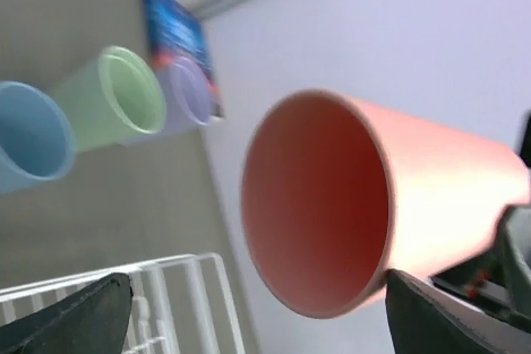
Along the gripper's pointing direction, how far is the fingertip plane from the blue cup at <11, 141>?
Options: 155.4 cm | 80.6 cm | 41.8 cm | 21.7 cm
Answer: 21.7 cm
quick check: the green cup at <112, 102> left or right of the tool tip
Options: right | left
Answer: left
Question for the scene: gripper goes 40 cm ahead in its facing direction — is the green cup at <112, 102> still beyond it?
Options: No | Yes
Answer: No
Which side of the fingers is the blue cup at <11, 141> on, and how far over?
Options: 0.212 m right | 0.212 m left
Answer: 0.212 m left
